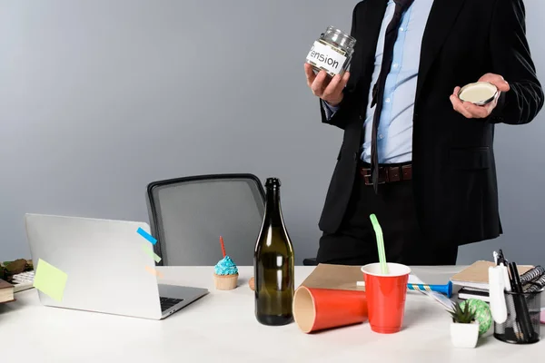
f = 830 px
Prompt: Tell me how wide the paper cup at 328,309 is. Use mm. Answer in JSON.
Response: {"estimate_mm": 75}

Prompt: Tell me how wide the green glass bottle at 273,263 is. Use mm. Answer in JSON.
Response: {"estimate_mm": 80}

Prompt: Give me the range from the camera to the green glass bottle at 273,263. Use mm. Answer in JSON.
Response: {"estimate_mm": 1666}

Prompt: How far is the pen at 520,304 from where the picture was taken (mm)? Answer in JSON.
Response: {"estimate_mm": 1517}

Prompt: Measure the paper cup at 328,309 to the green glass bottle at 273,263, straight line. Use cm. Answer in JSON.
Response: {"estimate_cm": 15.2}

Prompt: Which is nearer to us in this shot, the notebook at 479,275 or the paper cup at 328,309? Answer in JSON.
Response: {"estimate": "paper cup"}

